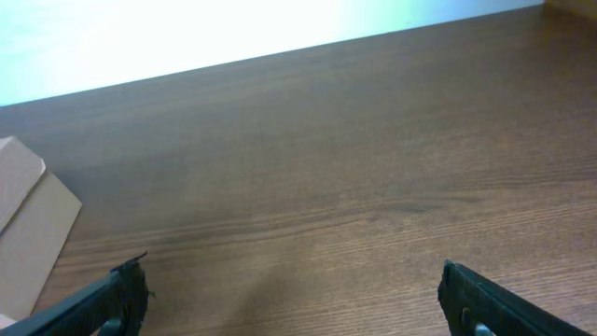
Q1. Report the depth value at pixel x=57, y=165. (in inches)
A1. Around 16.2 in.

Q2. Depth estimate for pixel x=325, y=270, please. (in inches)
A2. Looks like 9.7 in.

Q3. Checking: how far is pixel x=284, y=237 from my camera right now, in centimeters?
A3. It's roughly 27.5 cm from the lens.

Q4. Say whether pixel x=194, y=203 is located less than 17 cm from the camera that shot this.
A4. nope

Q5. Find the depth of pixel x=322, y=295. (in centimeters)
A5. 23.2 cm from the camera.

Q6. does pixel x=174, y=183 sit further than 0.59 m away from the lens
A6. nope

